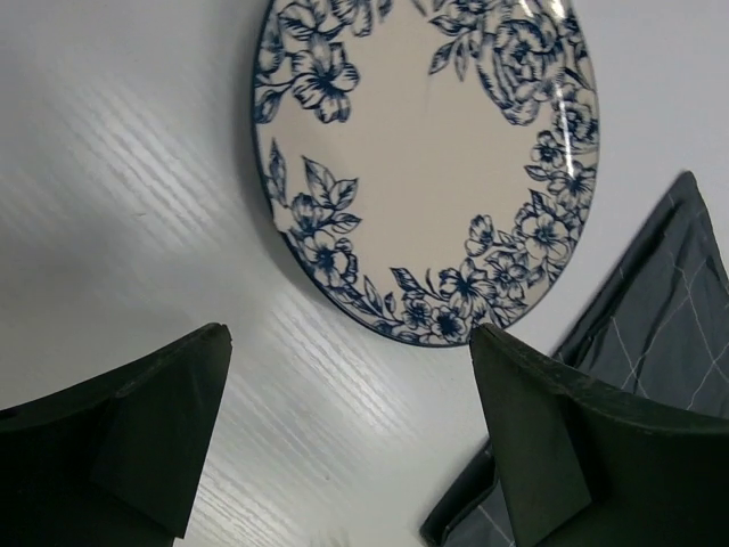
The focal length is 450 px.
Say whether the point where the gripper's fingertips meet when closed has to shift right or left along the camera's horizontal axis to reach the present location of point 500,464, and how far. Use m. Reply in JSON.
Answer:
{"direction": "right", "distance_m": 0.042}

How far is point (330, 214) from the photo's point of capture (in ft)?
0.687

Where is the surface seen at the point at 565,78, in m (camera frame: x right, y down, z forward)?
(0.119, -0.121, 0.266)

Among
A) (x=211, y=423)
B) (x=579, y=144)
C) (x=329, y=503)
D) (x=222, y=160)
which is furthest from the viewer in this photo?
(x=579, y=144)

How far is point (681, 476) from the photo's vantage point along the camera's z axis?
5.3cm

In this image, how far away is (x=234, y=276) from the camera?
196 mm

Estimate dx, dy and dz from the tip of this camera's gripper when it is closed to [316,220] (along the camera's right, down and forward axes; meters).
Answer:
(-0.018, -0.043, 0.053)

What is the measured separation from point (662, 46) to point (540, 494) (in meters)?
0.382

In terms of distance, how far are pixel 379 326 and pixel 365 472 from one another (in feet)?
0.290

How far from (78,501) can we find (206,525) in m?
0.153

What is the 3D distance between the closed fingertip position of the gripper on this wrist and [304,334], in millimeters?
71

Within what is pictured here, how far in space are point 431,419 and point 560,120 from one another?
19.8cm

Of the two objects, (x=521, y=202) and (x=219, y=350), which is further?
(x=521, y=202)

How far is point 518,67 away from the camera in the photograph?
0.257m

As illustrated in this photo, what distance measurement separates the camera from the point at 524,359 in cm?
10.5

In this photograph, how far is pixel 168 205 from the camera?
0.588ft

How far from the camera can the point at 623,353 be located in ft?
1.127

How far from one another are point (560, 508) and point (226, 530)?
0.178 m

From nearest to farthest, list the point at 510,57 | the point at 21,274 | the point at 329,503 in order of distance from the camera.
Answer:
the point at 21,274 → the point at 329,503 → the point at 510,57

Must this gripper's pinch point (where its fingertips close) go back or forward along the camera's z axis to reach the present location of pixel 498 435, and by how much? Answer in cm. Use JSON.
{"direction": "back", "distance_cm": 2.9}

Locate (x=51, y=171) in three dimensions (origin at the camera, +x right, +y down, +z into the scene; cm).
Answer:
(-11.4, -3.9, 15.9)

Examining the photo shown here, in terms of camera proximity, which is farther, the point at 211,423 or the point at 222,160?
the point at 222,160

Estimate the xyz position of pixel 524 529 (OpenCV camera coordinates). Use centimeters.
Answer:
(3.6, 5.7, 10.1)

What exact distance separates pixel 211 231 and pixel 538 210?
0.633 feet

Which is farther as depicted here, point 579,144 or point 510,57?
point 579,144

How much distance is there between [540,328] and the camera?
300mm

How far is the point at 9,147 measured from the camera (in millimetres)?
152
